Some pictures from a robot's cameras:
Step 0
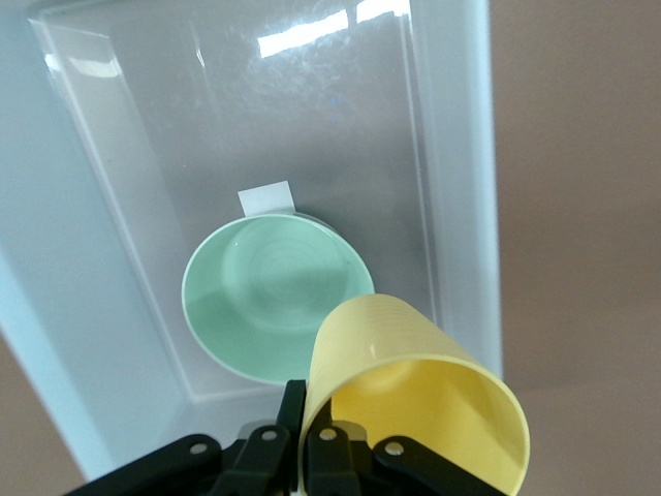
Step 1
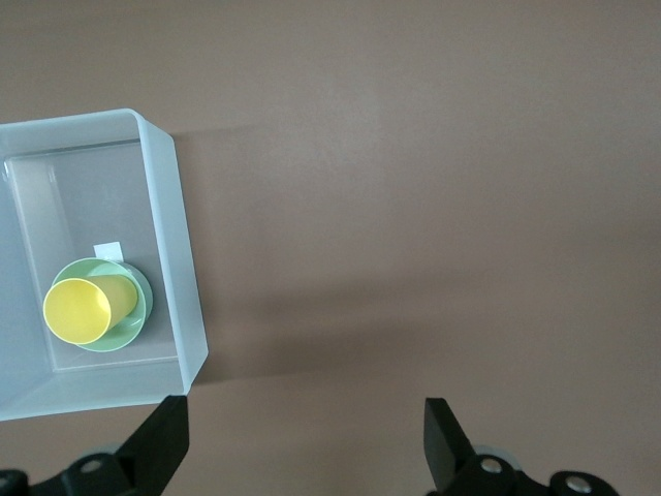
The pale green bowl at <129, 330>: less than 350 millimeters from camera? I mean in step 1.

No.

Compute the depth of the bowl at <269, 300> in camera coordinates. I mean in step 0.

301 millimeters.

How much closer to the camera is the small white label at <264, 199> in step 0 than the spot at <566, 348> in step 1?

268 millimeters.

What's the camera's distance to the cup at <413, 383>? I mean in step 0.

197 millimeters.

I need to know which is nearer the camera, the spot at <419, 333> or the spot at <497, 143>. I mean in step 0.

The spot at <419, 333>.

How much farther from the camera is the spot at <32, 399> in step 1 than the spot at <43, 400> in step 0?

273 millimeters.

